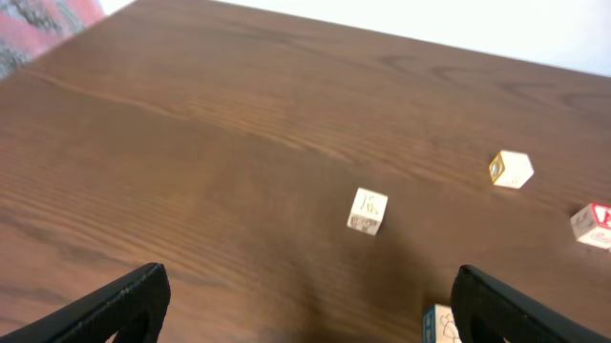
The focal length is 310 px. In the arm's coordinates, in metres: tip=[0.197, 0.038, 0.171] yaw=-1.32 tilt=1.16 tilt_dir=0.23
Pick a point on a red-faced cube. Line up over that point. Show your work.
Red-faced cube: at (590, 222)
Where the gripper would land: below the picture
Offset right in the picture ≈ 0.294 m
Offset up in the picture ≈ 0.128 m
Picture right, in the arm's axes = (cos(yaw), sin(yaw)) = (cos(-1.32), sin(-1.32)) = (0.248, -0.969)
Picture up, in the arm's axes = (-sin(yaw), cos(yaw)) = (0.969, 0.248)
Move = offset right * picture right + offset up * picture up = 0.294 * (0.248, -0.969) + 0.128 * (0.969, 0.248) = (0.197, -0.253) m
New position = tip + move = (0.197, 0.038) + (0.197, -0.253) = (0.394, -0.215) m
Length of the move = sqrt(0.197^2 + (-0.253)^2) = 0.321 m
Lined up to begin with (within 0.02 m)? 0.321 >= 0.02, so no
